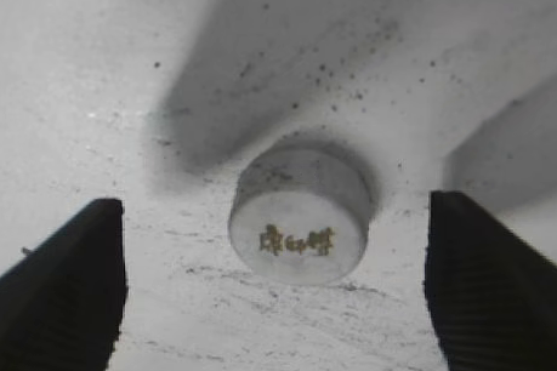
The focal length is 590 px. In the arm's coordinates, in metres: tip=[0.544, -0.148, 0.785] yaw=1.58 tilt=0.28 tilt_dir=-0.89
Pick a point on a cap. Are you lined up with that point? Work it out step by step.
Cap: at (301, 213)
Where the gripper would land: (277, 241)
Error right in the image ≈ 0.005 m
Error up in the image ≈ 0.009 m
Image right, in the arm's axes = (cos(yaw), sin(yaw)) = (cos(1.58), sin(1.58)) = (-0.009, 1.000)
Image up, in the arm's axes = (-sin(yaw), cos(yaw)) = (-1.000, -0.009)
Move = error right * image right + error up * image up = 0.005 * (-0.009, 1.000) + 0.009 * (-1.000, -0.009) = (-0.009, 0.005) m
Target = tip + move = (0.544, -0.148) + (-0.009, 0.005) = (0.535, -0.143) m
Distance to move = sqrt((-0.009)^2 + 0.005^2) = 0.010 m
Lined up (within 0.02 m)? 0.010 < 0.02, so yes
